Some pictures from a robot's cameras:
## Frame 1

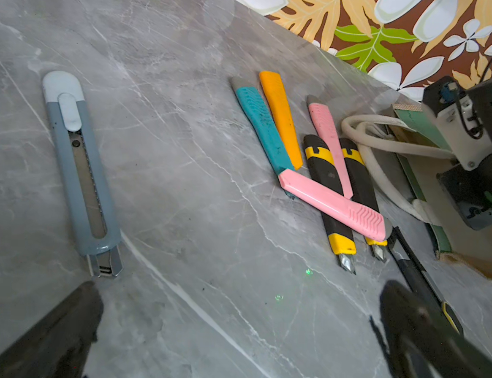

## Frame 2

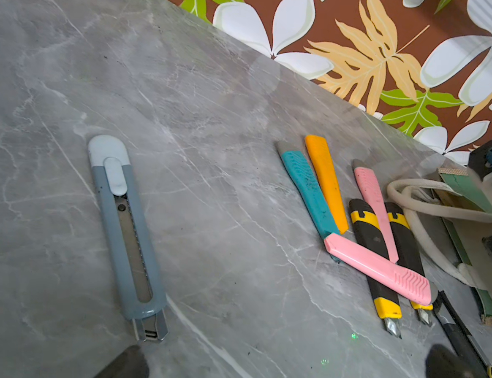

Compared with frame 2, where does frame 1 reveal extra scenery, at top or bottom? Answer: bottom
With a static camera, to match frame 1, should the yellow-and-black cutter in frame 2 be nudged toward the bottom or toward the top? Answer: toward the top
